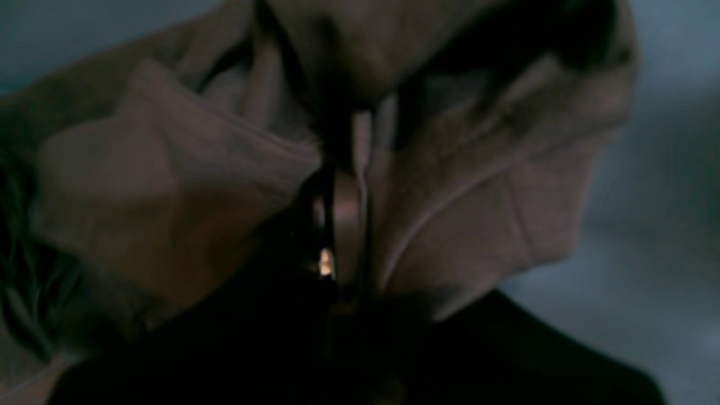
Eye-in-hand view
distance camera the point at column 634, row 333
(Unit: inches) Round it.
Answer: About 4 in
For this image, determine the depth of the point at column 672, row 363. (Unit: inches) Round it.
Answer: About 4 in
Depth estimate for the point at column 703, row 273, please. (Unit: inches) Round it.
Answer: About 4 in
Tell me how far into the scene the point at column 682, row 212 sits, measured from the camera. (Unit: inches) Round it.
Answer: About 3 in
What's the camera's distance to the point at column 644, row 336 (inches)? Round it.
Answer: About 4 in
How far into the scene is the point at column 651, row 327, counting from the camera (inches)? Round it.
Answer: About 4 in
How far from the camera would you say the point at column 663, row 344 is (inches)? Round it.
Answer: About 4 in
